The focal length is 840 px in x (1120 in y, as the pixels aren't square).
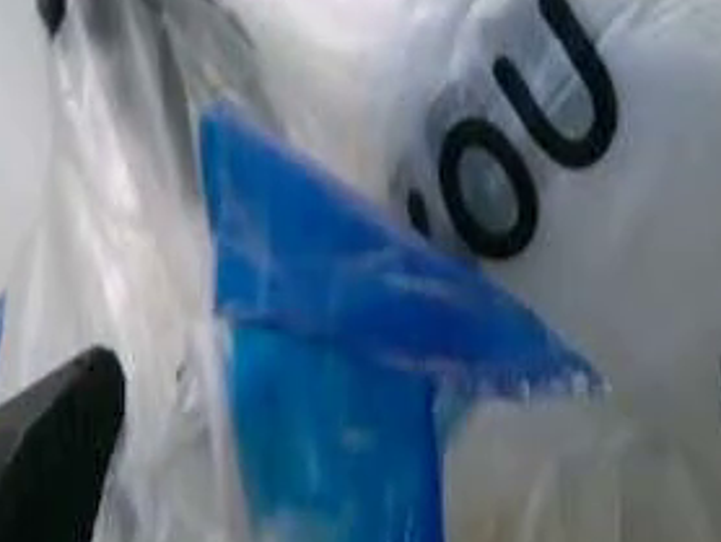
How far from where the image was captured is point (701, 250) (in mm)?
186

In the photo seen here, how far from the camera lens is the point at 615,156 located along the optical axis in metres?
0.192

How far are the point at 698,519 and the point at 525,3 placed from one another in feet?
0.344

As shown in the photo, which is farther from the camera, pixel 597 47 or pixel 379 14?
pixel 379 14

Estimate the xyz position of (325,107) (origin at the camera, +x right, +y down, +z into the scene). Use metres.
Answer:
(-0.010, -0.035, 0.250)

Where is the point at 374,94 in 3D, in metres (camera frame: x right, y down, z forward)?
(0.004, -0.036, 0.237)

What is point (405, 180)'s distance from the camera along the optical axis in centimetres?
23.7

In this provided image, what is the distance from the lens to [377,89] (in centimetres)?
23.5

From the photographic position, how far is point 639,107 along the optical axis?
0.608ft

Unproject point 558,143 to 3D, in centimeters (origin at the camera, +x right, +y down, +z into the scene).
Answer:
(4.6, -2.2, 20.1)

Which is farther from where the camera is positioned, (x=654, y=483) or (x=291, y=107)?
(x=291, y=107)

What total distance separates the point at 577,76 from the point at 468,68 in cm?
2.9

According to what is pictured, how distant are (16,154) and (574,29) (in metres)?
0.334

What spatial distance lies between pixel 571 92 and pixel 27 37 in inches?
11.35

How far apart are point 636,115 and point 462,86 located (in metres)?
0.045

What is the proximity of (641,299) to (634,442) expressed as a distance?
3.0 cm

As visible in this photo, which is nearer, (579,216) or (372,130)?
(579,216)

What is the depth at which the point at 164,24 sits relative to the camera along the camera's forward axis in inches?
10.28

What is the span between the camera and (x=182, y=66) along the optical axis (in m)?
0.251

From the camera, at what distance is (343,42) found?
238 millimetres

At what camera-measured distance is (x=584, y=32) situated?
0.189m
